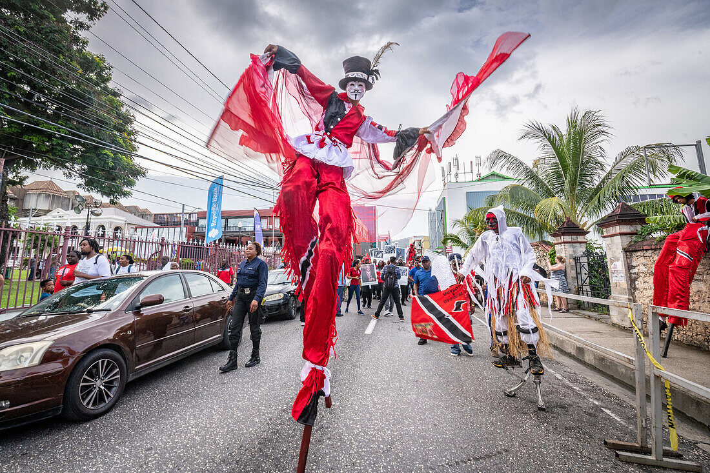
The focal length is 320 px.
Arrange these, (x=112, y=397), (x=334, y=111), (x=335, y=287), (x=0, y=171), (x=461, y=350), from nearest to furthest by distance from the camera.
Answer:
(x=335, y=287) < (x=334, y=111) < (x=112, y=397) < (x=461, y=350) < (x=0, y=171)

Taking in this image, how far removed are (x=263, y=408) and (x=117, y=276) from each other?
9.49 feet

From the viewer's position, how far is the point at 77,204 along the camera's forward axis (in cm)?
1299

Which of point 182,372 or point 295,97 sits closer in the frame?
point 295,97

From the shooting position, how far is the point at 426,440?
98.0 inches

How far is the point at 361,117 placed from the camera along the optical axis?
8.40ft

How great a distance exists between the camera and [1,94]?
1027cm

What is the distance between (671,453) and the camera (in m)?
2.30

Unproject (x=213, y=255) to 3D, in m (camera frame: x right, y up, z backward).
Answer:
(-6.16, -0.84, -13.77)

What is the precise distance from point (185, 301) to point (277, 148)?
3337mm

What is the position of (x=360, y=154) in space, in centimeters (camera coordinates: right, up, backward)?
(5, 74, -286)

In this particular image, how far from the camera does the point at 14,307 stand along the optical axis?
6746 mm

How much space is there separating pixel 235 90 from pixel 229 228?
136ft

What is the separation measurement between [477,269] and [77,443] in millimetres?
4278

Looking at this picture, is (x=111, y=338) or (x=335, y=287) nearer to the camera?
(x=335, y=287)

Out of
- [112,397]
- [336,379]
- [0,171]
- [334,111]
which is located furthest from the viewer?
[0,171]

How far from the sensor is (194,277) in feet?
17.0

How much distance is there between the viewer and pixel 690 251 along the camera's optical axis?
4379mm

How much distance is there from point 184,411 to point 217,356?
83.2 inches

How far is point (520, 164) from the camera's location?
43.5 feet

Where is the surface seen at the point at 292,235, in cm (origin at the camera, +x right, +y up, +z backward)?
(-42, 0, -215)

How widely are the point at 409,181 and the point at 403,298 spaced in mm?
11801

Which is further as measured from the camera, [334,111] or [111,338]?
[111,338]
